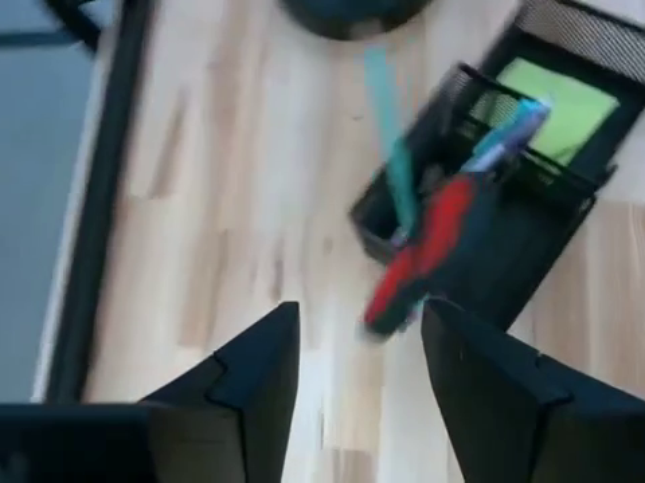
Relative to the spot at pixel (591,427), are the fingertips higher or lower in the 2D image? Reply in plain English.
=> In the 2D image, the fingertips appear higher than the spot at pixel (591,427).
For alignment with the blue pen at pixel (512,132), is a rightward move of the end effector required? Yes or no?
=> Yes
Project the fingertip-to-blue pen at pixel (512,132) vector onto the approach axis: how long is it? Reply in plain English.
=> I'd say 0.120 m.
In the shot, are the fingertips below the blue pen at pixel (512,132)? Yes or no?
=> Yes.
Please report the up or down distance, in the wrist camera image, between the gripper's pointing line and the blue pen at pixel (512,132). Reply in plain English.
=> Around 0.036 m up, I think.
